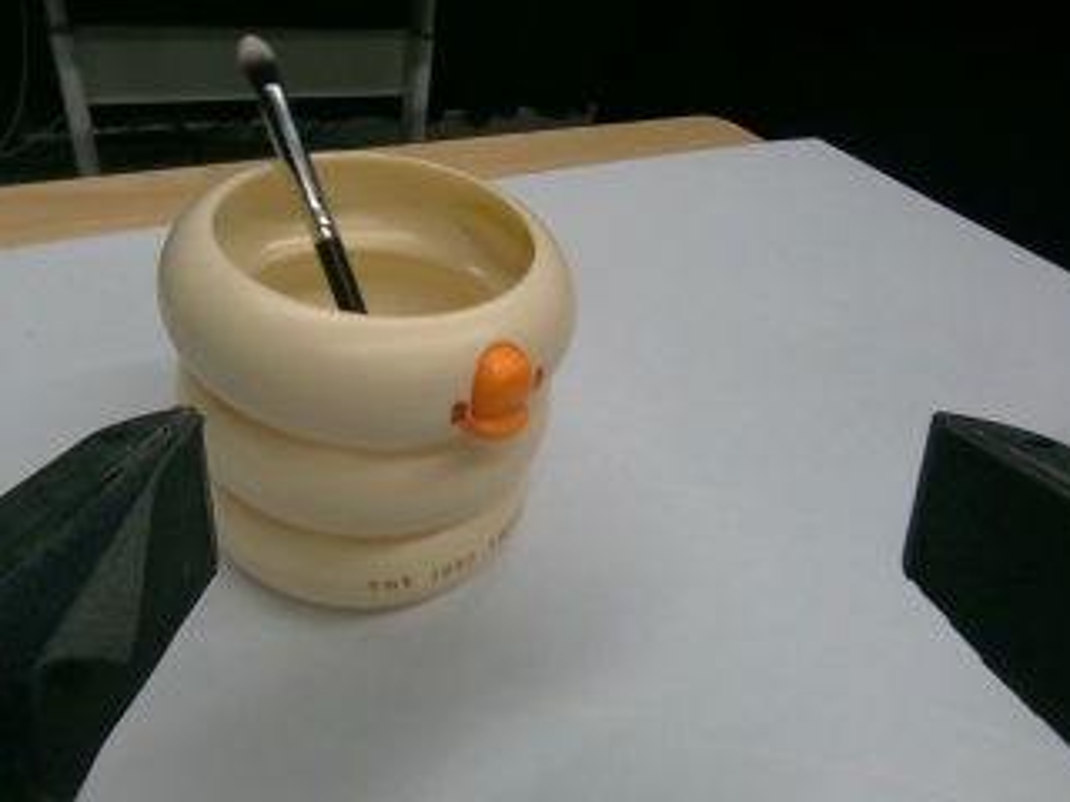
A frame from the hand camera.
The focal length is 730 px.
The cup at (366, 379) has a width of 10 cm.
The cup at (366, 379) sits 15 cm from the camera.
